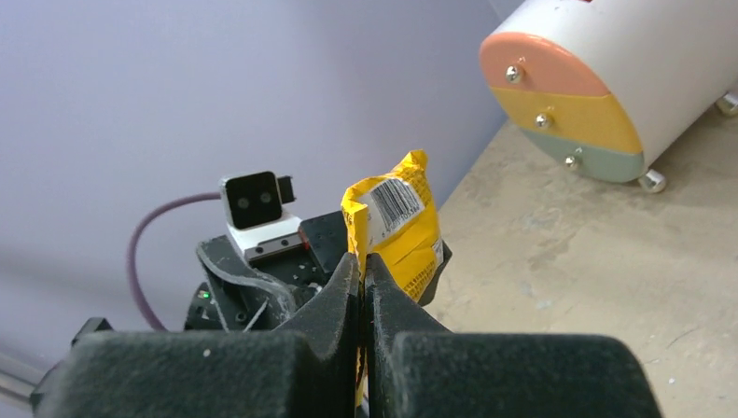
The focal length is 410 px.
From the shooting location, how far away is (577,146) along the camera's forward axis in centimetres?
50.4

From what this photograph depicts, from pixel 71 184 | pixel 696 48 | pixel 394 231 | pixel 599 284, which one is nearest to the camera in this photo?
pixel 394 231

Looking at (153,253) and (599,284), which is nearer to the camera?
(599,284)

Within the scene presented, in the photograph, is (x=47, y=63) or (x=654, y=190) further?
(x=47, y=63)

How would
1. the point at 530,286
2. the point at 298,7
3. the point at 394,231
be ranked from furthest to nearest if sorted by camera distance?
the point at 298,7
the point at 530,286
the point at 394,231

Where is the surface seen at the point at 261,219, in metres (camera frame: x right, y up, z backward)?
(-0.086, -0.009, -0.323)

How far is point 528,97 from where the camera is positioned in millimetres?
507

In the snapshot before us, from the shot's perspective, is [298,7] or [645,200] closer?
[645,200]

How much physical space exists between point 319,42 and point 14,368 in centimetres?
68.3

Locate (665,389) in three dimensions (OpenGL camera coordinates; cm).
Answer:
(26.3, -16.0, -35.1)

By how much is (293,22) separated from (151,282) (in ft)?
1.578

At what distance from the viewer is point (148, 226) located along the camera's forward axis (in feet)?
2.046

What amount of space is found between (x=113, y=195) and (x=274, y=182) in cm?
41.1

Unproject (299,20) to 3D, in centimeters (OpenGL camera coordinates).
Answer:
(-11.6, 31.6, -68.3)

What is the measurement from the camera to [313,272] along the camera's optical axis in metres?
0.294

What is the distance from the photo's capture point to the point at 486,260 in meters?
0.616

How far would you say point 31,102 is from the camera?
54.8 centimetres

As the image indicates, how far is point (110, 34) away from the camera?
577mm

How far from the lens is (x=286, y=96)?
688 millimetres

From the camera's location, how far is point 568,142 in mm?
515

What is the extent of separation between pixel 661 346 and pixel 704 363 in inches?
1.39

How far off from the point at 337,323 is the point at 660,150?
484 millimetres

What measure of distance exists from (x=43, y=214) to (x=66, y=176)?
0.201 ft
